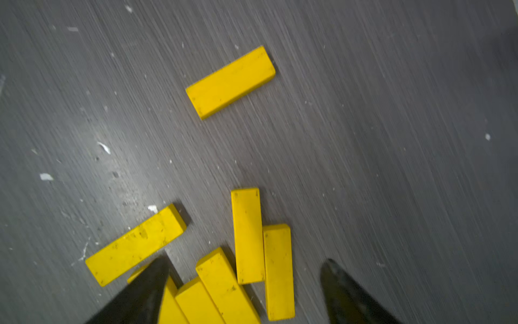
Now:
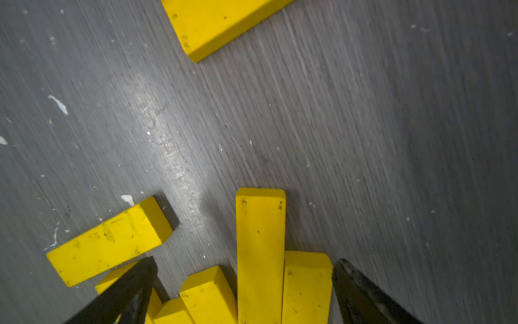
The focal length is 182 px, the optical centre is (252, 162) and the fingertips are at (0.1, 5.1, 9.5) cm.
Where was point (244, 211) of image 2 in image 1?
[236, 200]
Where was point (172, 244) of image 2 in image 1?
[185, 237]
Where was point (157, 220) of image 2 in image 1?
[178, 218]
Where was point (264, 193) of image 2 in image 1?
[247, 188]
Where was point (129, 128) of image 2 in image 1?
[157, 159]
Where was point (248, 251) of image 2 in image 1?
[241, 225]
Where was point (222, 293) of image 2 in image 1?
[225, 262]
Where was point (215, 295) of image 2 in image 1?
[221, 263]
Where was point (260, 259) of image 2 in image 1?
[248, 230]
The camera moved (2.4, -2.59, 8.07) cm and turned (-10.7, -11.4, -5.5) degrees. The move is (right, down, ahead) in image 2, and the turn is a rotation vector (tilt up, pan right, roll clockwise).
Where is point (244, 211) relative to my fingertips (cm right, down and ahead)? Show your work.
Same point in image 1: (236, 200)
Lens distortion: small
Without the rotation = (236, 200) rotated by (10.7, 11.4, 5.5) degrees = (270, 165)
Shift in y = 165 − 211 = -46 px
Pixels from centre = 165 − 162 = 3 px
Depth = (focal length × move down − pixels from centre × move ahead) / shift = (182 × (-2.59) − 3 × 8.07) / (-46) = (-471.38 − 24.21) / (-46) = -495.59 / (-46) = 10.8 cm
Right of the camera ≈ -0.5 cm
Down from the camera ≈ 2.7 cm
From the fingertips = (right, down, depth) − fingertips = (-0.5, 2.7, 10.8) − (0.1, 5.1, 9.5) = (-0.6, -2.4, 1.3) cm
Between the fingers? no
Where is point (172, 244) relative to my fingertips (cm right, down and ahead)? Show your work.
Same point in image 1: (185, 237)
Lens distortion: small
Without the rotation = (185, 237) rotated by (10.7, 11.4, 5.5) degrees = (222, 193)
Shift in y = 193 − 244 = -51 px
Pixels from centre = 193 − 162 = 31 px
Depth = (focal length × move down − pixels from centre × move ahead) / shift = (182 × (-2.59) − 31 × 8.07) / (-51) = (-471.38 − 250.17) / (-51) = -721.55 / (-51) = 14.1 cm
Right of the camera ≈ -6.2 cm
Down from the camera ≈ 5.9 cm
From the fingertips = (right, down, depth) − fingertips = (-6.2, 5.9, 14.1) − (0.1, 5.1, 9.5) = (-6.3, 0.8, 4.6) cm
Between the fingers? no
